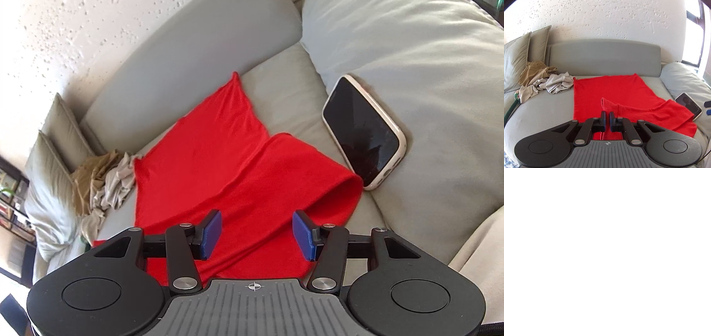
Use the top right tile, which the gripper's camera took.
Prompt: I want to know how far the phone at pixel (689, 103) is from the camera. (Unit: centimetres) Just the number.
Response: 33.4

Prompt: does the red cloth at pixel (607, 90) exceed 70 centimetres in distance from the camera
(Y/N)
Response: N.

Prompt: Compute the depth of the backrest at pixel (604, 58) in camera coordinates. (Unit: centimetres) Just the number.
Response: 62.3

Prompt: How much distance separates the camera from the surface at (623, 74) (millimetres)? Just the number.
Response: 638

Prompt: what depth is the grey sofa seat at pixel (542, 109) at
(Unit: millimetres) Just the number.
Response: 314

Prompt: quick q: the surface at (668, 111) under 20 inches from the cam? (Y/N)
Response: Y.

